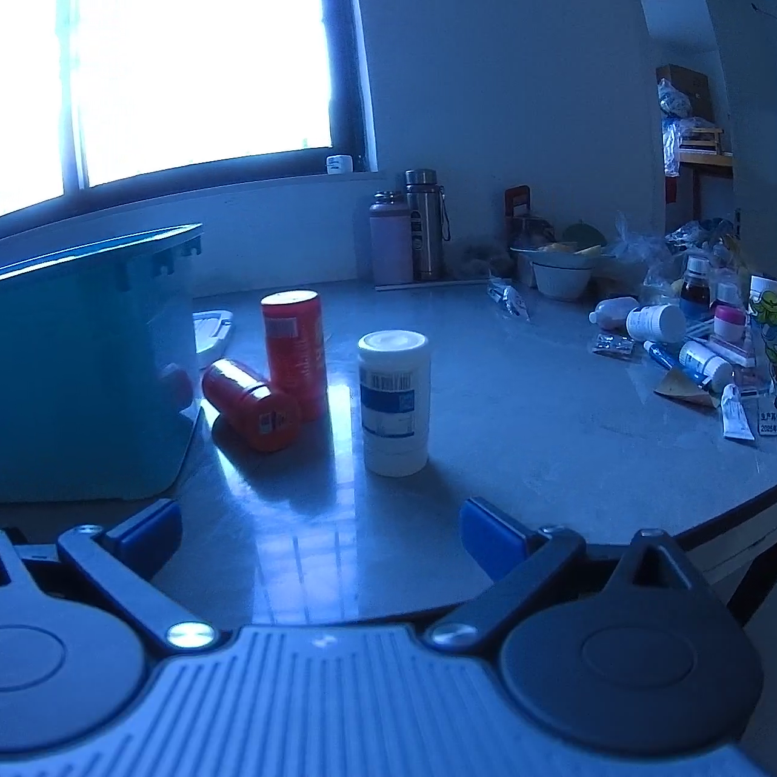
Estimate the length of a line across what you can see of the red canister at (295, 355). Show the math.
Real size ≈ 4.6 cm
Edges: (269, 359), (323, 352)
Size in pixels = √((323 − 269)² + (359 − 352)²) = 54 px
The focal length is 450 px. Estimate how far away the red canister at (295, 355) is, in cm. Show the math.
Depth = focal length × real size / size in pixels = 450 × 4.6 / 54 = 38.3 cm
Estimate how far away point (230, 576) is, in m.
0.235
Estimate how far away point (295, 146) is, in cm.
104.3
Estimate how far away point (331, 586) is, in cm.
22.4
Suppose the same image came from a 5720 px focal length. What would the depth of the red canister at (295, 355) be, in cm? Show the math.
Depth = focal length × real size / size in pixels = 5720 × 4.6 / 54 = 487.3 cm
